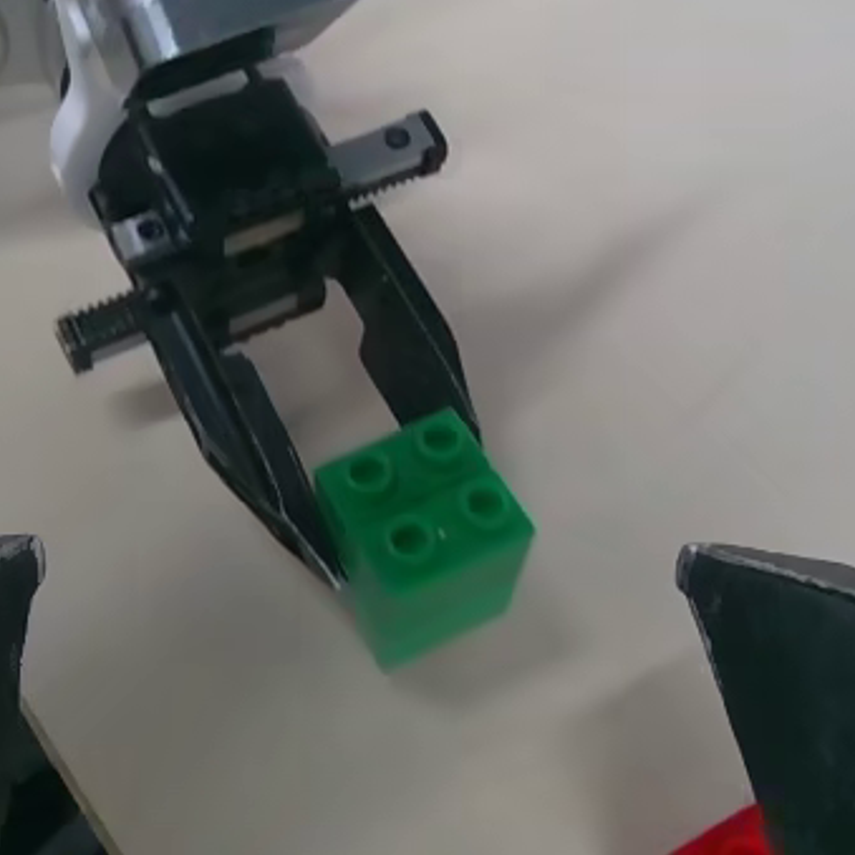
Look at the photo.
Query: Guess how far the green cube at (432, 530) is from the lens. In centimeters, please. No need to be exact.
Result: 18cm
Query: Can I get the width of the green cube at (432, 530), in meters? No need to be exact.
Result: 0.03m
